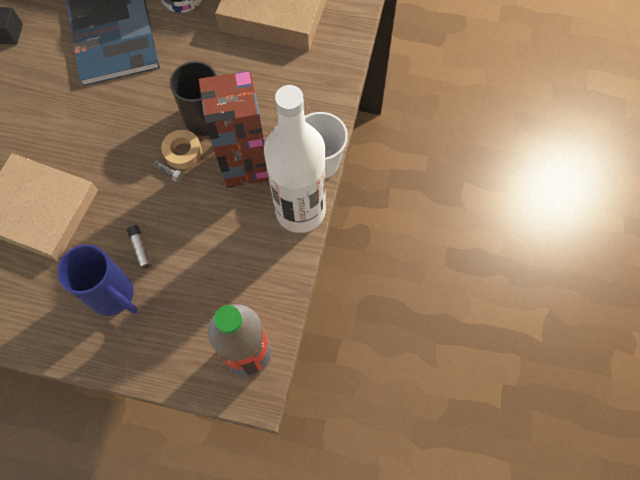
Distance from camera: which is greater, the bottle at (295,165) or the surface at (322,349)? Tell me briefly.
The farther one is the surface at (322,349).
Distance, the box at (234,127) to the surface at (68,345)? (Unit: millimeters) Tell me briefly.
It comes to 386 millimeters.
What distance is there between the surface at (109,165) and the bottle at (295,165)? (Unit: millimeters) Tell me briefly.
They're about 378 millimeters apart.
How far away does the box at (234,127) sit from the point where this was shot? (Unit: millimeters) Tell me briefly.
Approximately 847 millimeters.
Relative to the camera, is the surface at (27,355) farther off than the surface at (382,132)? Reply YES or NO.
NO.
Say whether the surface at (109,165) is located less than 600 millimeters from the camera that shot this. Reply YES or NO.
NO.
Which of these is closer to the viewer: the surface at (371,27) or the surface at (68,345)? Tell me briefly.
The surface at (68,345).
